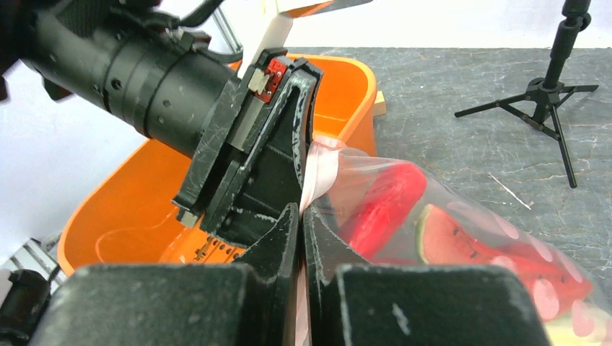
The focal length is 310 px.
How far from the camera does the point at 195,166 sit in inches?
6.01

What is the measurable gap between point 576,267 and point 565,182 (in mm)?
113

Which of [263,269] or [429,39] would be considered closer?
[263,269]

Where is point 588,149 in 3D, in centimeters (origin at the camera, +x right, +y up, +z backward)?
(36.5, 3.2, -39.7)

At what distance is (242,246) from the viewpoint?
0.588 feet

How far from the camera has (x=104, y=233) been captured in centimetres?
39.8

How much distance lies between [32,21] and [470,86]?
567 millimetres

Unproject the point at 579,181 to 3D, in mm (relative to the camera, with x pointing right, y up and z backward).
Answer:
(335, -9, -376)

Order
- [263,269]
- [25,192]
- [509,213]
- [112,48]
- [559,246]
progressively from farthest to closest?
[25,192] > [509,213] > [559,246] > [112,48] > [263,269]

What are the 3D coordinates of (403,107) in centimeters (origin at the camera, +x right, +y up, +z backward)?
(17.4, 11.9, -55.0)

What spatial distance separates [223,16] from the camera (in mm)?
895

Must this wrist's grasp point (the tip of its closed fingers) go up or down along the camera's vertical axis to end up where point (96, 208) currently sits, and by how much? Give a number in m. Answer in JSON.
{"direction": "down", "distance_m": 0.027}

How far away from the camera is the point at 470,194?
40.9cm

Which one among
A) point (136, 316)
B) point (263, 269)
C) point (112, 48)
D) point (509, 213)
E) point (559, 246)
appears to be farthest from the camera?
point (509, 213)

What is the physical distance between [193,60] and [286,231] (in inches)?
4.18

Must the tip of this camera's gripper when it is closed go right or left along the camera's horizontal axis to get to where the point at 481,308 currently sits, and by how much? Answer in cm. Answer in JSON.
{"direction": "right", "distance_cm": 1.9}

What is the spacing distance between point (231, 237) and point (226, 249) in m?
0.300

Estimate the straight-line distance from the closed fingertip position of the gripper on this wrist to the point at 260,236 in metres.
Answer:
0.038

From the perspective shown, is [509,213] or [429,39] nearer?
[509,213]

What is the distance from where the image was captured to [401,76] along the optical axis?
0.603 m

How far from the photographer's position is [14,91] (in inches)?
23.16

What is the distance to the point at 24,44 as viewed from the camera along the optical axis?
151 mm

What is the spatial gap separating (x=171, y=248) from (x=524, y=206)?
0.493 meters

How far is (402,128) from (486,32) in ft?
0.892

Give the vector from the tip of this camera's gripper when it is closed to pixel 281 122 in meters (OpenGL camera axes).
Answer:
(-0.010, 0.041, -0.001)

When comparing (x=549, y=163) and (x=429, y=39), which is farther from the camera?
(x=429, y=39)

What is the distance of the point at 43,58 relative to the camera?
15.2 centimetres
